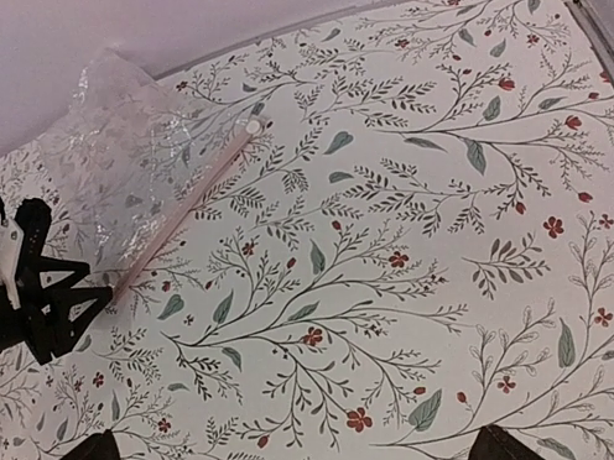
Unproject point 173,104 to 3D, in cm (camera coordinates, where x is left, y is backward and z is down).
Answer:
(17.7, -53.1, -17.0)

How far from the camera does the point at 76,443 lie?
0.366 meters

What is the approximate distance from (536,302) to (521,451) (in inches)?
9.11

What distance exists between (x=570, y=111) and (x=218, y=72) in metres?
0.418

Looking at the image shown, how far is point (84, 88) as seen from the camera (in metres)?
0.606

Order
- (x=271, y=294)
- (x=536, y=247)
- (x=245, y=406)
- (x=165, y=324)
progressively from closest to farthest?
(x=536, y=247), (x=245, y=406), (x=271, y=294), (x=165, y=324)

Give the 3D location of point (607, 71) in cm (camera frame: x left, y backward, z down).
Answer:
(-29.7, -32.5, -15.8)

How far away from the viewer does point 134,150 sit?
0.521m

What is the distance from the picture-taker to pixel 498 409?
25.2cm

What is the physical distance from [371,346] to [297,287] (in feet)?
0.270

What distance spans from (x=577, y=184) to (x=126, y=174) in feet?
1.637

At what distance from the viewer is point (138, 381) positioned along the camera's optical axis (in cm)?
37.0

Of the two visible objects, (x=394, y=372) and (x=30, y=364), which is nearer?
(x=394, y=372)

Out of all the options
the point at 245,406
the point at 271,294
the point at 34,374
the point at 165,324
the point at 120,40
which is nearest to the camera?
the point at 245,406

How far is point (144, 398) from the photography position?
0.360m

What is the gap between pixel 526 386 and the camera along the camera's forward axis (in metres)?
0.252

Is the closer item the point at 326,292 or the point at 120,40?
the point at 326,292

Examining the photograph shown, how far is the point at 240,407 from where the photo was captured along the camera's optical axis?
32.3 centimetres

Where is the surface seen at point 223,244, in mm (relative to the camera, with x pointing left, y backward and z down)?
(80, -399, 14)

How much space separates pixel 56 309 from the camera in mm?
330

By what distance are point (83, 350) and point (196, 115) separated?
1.024 ft

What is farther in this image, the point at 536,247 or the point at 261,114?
the point at 261,114

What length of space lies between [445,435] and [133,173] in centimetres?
45.3
